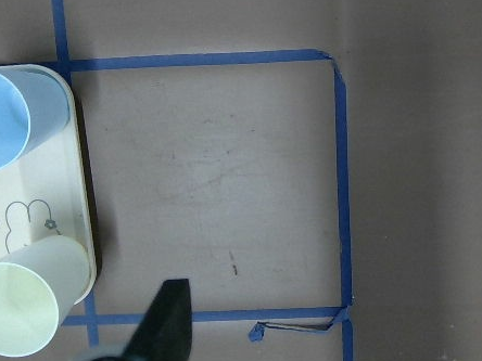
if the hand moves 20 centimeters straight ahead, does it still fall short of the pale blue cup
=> Yep.
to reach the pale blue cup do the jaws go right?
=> Nope.
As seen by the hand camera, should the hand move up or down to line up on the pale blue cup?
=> Up.
